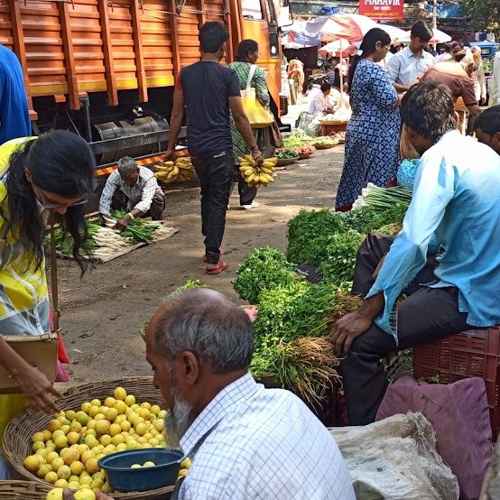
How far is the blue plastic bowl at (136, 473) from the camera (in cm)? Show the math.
Opposite edges: (98, 466), (184, 458)
Actual size ≈ 32.4 cm
Apparent size = √((184 − 98)² + (466 − 458)²) = 86 px
Focal length ≈ 700 px
Depth = focal length × actual size ÷ apparent size = 700 × 32.4 ÷ 86 = 263.7 cm
